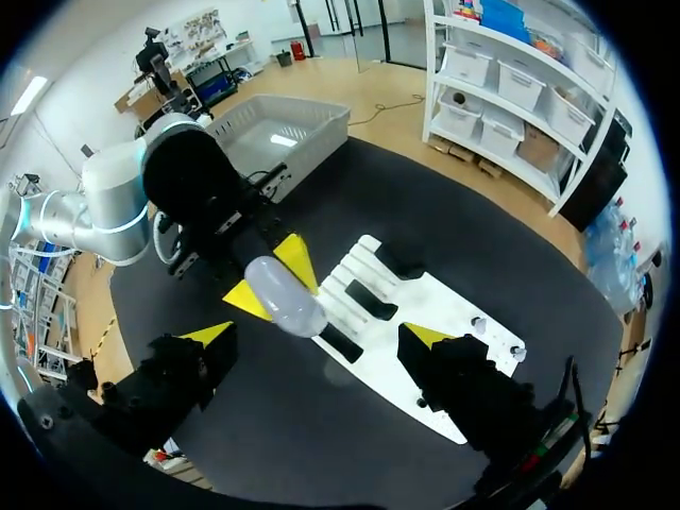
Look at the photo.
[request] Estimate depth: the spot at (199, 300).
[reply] Roughly 321 millimeters.
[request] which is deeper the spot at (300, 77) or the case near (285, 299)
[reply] That would be the spot at (300, 77).
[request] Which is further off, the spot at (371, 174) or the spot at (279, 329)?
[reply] The spot at (371, 174) is further.
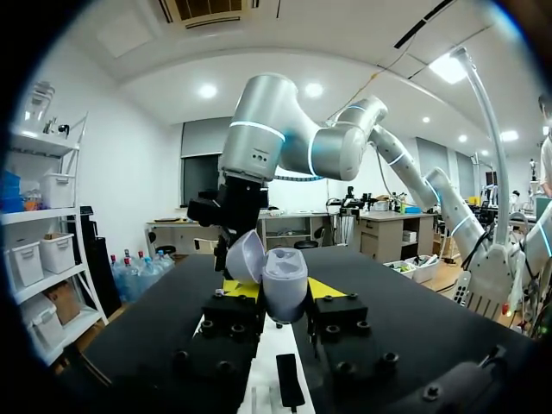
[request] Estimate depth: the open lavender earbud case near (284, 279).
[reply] Roughly 92 millimeters.
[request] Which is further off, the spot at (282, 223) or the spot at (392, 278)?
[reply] The spot at (282, 223) is further.
